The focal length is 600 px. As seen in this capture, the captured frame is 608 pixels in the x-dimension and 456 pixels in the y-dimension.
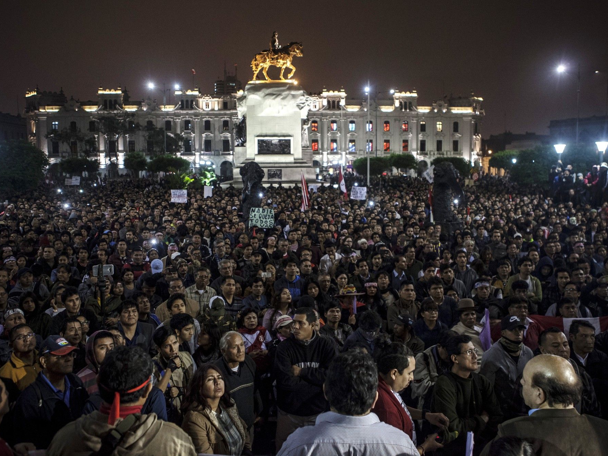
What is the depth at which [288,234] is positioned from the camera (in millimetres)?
12752

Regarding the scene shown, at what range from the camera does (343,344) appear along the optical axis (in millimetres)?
5752

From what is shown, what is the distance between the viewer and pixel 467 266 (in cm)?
915

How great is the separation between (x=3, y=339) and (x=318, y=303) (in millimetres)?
3261

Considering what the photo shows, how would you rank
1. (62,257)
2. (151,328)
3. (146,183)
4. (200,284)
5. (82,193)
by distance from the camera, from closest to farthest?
(151,328), (200,284), (62,257), (82,193), (146,183)

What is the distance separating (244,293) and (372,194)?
20.0 meters

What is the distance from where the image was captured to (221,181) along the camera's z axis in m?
42.9

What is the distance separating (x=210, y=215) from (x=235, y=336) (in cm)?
1279

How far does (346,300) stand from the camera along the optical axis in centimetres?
700

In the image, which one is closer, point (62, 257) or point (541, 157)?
point (62, 257)

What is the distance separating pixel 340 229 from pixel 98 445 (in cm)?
1237

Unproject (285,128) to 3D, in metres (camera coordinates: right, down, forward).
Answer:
(-1.08, -5.74, 34.38)

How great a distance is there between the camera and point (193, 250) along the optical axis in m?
10.0

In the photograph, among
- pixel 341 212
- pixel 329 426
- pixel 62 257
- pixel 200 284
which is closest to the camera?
pixel 329 426

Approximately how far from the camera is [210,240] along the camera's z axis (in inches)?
504

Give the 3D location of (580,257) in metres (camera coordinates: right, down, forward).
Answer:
(4.54, 0.48, 9.83)

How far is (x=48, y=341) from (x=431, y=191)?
1262 cm

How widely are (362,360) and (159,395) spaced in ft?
4.83

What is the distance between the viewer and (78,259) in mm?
10183

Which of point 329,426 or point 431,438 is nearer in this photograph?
point 329,426

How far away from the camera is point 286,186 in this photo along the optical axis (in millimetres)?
32911

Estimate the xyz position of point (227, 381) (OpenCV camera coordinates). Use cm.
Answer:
(-56, 113, 439)
